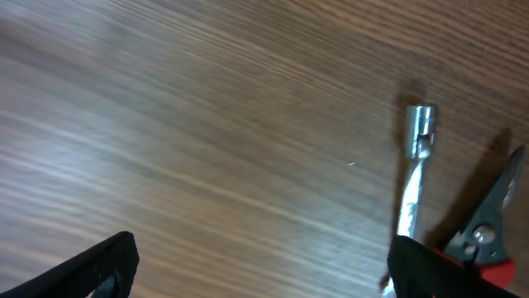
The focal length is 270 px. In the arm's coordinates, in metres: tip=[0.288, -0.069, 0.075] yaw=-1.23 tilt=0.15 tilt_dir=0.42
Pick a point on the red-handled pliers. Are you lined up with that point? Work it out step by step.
Red-handled pliers: pixel (474, 248)
Going straight down, the gripper lands at: (264, 164)
Offset right in the image: about 0.139 m
Offset up in the image: about -0.051 m
Image right, in the arm's axes = (cos(yaw), sin(yaw)) = (cos(-1.23), sin(-1.23)) = (0.334, -0.942)
Image up, in the arm's axes = (-sin(yaw), cos(yaw)) = (0.942, 0.334)
Move = offset right * image right + offset up * image up = 0.139 * (0.334, -0.942) + (-0.051) * (0.942, 0.334) = (-0.002, -0.148) m
Goal = tip + move = (0.288, -0.069) + (-0.002, -0.148) = (0.286, -0.217) m
Distance to move = sqrt((-0.002)^2 + (-0.148)^2) = 0.148 m
Lined up (within 0.02 m)? 0.148 >= 0.02, so no
